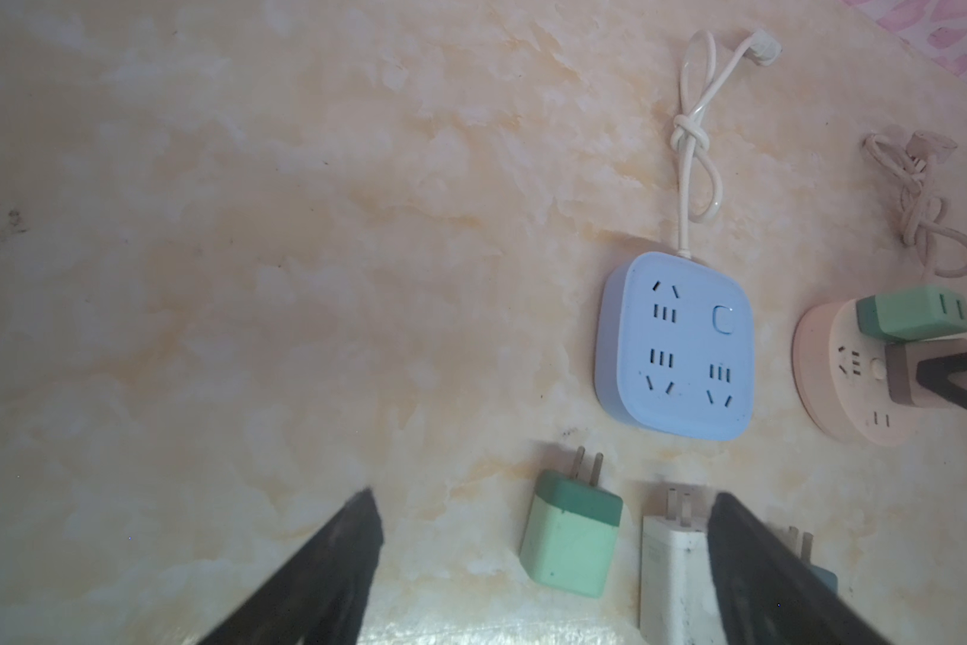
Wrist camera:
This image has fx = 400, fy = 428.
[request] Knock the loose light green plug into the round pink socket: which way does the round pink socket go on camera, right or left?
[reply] right
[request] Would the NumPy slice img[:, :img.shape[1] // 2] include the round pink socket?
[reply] no
